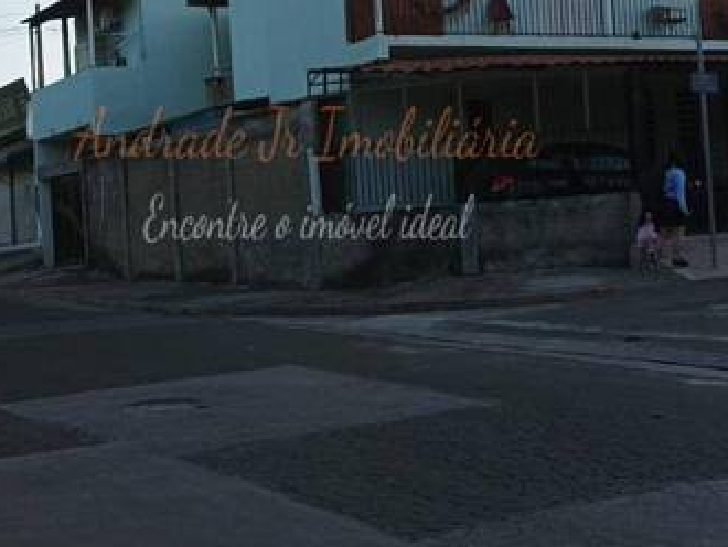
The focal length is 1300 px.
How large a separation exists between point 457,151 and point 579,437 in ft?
45.6

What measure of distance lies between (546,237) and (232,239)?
6207mm

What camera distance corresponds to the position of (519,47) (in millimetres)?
23500

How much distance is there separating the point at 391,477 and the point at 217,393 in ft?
11.7

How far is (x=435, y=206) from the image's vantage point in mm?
19749

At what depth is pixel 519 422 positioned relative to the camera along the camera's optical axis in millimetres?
8761

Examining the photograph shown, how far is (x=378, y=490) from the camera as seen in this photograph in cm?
700

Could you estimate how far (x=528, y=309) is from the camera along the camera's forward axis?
54.3 feet

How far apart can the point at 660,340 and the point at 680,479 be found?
19.9ft

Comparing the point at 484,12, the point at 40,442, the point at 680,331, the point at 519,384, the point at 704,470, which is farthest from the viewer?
the point at 484,12

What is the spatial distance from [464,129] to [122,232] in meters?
9.19

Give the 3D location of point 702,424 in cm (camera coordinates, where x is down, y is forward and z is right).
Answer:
(96, 856, 217)

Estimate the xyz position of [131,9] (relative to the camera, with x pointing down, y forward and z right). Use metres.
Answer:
(-6.47, 31.35, -5.72)

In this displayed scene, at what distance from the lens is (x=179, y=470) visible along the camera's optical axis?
7.66 m

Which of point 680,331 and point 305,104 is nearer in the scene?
point 680,331

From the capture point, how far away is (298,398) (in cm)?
1017

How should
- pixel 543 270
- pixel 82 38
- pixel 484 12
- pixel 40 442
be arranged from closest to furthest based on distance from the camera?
pixel 40 442
pixel 543 270
pixel 484 12
pixel 82 38

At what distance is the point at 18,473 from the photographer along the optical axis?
25.5 ft

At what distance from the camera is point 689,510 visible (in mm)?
6416

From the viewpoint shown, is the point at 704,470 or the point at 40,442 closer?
the point at 704,470

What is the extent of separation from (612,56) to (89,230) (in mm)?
13541

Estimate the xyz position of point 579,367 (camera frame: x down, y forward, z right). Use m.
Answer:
(0.81, 11.60, 1.88)
